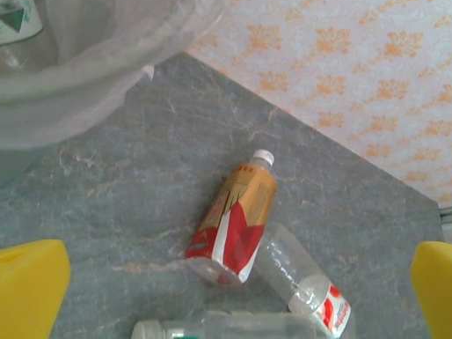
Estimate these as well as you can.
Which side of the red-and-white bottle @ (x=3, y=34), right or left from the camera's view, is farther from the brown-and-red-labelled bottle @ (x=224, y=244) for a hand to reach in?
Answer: left
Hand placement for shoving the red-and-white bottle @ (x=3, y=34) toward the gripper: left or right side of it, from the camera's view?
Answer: left
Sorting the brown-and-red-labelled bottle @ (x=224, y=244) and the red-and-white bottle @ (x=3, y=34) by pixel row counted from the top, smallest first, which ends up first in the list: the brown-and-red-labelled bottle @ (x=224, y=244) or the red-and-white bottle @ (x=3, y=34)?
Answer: the red-and-white bottle
